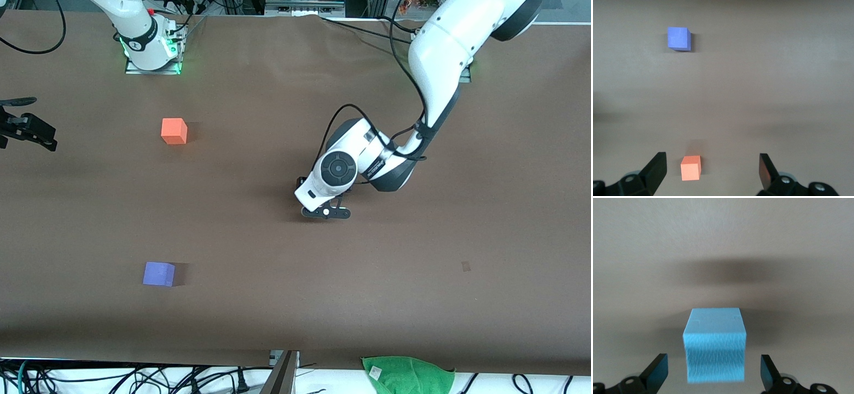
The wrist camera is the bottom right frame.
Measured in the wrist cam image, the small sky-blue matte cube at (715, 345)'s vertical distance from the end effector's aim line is 2.1 cm up.
